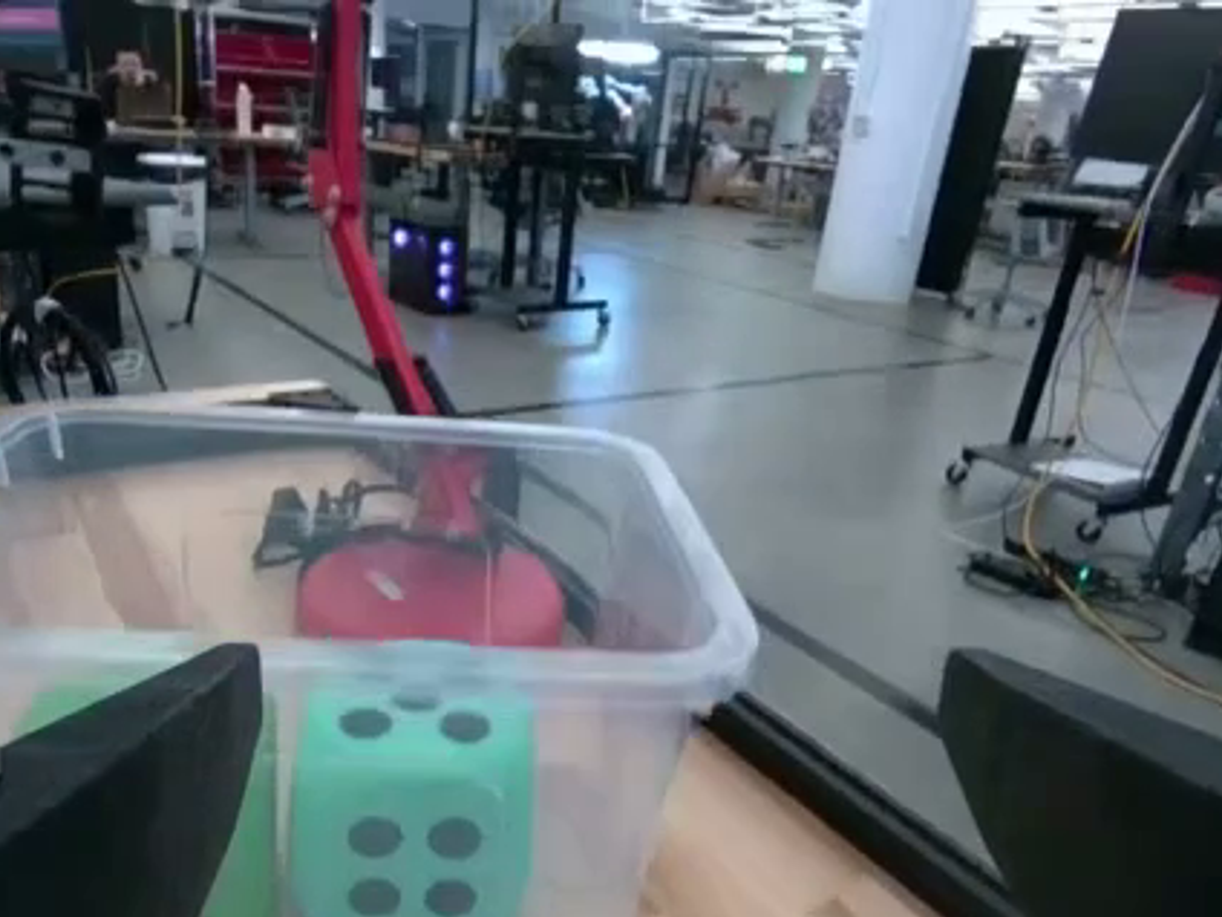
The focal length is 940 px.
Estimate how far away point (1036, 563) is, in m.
2.774
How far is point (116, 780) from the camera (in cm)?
7.6
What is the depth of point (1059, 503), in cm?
326.3
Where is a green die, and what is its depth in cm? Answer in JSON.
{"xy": [416, 754], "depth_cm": 24.3}
